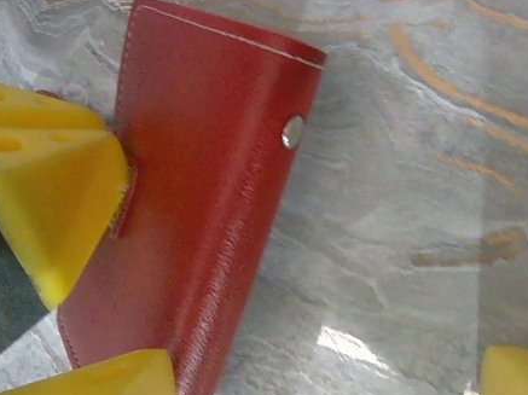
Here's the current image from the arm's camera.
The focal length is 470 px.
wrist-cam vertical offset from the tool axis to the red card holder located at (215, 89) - Up: 4.9 centimetres
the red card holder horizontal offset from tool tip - Left: 2.3 centimetres
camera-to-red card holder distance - 9.9 centimetres
